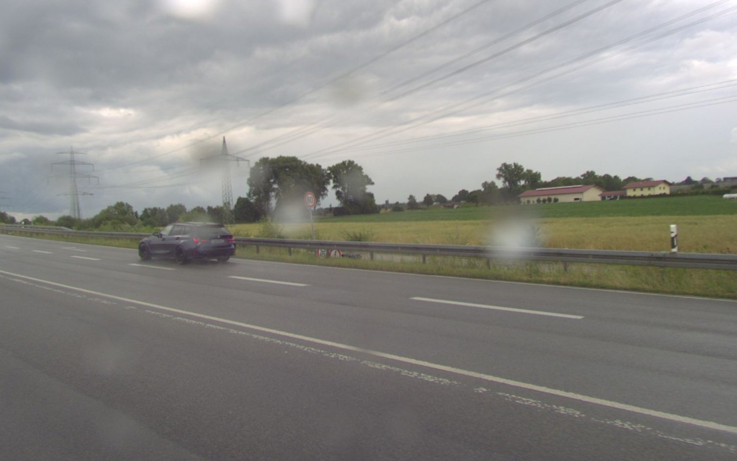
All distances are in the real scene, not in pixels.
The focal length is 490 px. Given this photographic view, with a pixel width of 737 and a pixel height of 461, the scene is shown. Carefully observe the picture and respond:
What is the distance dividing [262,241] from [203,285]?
14.8 ft

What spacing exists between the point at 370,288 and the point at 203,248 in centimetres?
713

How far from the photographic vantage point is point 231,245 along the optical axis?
15022mm

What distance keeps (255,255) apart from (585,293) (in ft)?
30.8

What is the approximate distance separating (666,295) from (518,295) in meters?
2.83

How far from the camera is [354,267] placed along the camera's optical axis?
1547cm

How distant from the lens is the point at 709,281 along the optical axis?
1051 cm

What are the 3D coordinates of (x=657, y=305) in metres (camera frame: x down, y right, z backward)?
(1.22, 4.82, -8.73)

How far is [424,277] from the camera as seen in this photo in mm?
13424

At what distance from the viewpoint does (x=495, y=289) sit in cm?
1073

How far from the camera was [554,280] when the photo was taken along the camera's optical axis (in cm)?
1185

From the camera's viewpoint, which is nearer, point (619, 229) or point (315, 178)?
point (315, 178)

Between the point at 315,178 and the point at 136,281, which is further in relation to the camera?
the point at 315,178

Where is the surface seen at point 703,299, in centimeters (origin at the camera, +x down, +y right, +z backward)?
(124, 623, -978)

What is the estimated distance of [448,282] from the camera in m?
11.9

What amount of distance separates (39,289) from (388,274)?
8.71 m

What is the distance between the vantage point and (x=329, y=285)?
1157 cm

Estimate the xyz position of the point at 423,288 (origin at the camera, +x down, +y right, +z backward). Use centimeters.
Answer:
(123, 119, -1095)

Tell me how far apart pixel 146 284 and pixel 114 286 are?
0.72 m

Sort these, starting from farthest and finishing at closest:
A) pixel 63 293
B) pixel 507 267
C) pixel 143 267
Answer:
pixel 143 267 > pixel 507 267 > pixel 63 293

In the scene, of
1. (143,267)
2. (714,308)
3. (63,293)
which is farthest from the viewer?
(143,267)

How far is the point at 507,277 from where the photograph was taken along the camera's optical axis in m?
12.5

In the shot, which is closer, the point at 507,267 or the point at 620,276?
the point at 620,276
